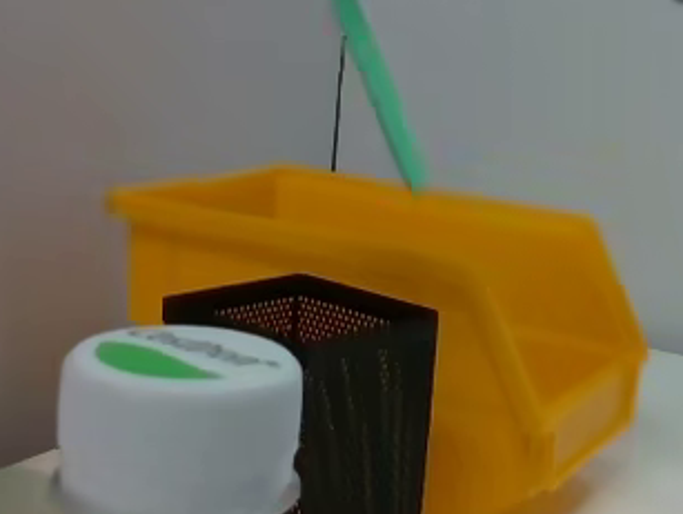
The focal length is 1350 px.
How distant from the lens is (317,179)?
0.701 metres

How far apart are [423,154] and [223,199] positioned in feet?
0.994

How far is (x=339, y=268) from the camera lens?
557 mm

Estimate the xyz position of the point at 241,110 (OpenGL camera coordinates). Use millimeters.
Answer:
(-61, 90, -839)

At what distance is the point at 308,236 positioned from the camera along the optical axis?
560 millimetres

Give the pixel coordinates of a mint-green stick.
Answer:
(368, 50)

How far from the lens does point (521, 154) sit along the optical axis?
918mm

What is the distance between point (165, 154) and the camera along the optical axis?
0.774 metres

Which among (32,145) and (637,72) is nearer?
(32,145)

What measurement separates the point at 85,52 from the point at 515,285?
0.245 meters

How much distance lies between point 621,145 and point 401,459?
456 millimetres

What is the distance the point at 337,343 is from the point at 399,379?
40 millimetres

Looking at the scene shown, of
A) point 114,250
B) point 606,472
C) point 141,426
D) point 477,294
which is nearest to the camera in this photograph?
point 141,426

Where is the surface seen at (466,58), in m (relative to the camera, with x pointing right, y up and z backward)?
(0.085, 0.136, -0.922)

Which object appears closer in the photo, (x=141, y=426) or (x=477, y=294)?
(x=141, y=426)

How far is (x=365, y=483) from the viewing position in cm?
47.5

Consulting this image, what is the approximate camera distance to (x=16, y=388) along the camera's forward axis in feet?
2.271

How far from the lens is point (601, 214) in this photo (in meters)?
0.902
